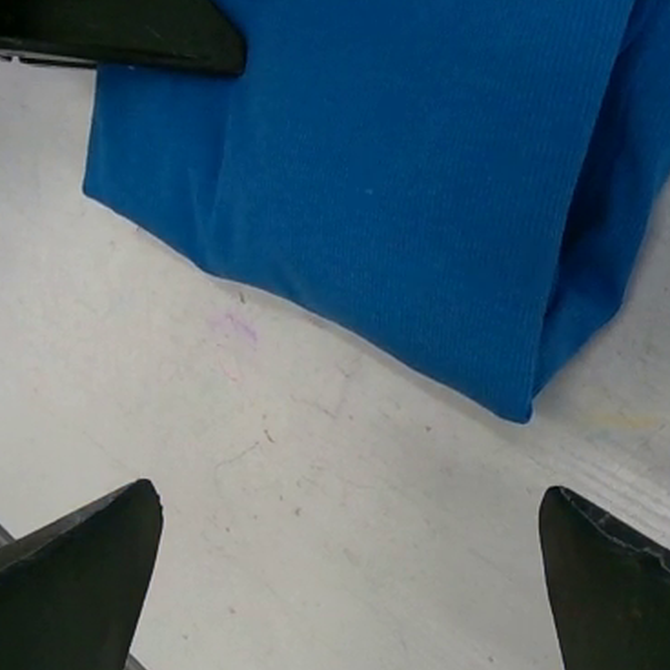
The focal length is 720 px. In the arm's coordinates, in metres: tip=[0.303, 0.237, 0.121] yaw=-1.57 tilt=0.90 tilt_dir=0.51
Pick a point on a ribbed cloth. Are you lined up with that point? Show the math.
Ribbed cloth: at (436, 159)
Where the gripper would land if it went straight down: (524, 439)
Gap right in the picture ≈ -0.021 m
Gap up in the picture ≈ 0.087 m
Picture right, in the arm's axes = (cos(yaw), sin(yaw)) = (cos(-1.57), sin(-1.57)) = (0.001, -1.000)
Picture up, in the arm's axes = (-sin(yaw), cos(yaw)) = (1.000, 0.001)
Move = gap right × picture right + gap up × picture up = -0.021 × (0.001, -1.000) + 0.087 × (1.000, 0.001) = (0.087, 0.021) m
Target = tip + move = (0.303, 0.237) + (0.087, 0.021) = (0.390, 0.258) m
Length of the move = √(0.087² + 0.021²) = 0.089 m
Lined up (within 0.02 m)? 0.089 ≥ 0.02, so no
